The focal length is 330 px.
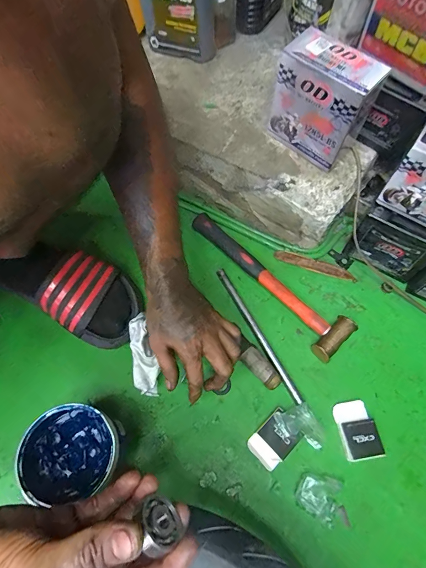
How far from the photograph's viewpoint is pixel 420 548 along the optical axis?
1.332ft

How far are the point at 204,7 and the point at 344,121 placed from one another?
33.3 centimetres

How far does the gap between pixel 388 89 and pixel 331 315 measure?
0.325m

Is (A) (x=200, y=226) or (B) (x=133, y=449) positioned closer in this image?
(B) (x=133, y=449)

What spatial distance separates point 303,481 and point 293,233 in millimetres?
372

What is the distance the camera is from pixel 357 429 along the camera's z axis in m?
0.441

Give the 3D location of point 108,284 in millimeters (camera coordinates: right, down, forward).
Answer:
(-157, 0, 501)

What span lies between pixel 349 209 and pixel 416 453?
384 mm

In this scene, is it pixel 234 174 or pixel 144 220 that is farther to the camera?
pixel 234 174

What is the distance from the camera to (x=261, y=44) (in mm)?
649

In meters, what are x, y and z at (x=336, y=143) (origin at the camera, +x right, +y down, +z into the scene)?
(0.171, -0.196, 0.461)

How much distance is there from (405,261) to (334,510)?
1.186 ft

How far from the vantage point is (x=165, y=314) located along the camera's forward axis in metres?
0.392

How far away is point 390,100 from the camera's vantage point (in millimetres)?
457

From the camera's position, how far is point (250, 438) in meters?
0.442

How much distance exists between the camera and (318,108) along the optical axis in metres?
0.441

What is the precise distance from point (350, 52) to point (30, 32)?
403mm

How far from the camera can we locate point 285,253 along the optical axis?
1.853 feet

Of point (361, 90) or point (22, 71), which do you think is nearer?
point (22, 71)

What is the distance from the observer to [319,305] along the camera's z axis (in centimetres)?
52.7

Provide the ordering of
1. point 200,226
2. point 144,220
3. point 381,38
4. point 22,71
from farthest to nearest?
point 200,226
point 381,38
point 144,220
point 22,71

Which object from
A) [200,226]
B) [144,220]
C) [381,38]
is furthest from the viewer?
[200,226]

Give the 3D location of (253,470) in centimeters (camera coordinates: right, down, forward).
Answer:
(5.2, 24.4, 43.3)
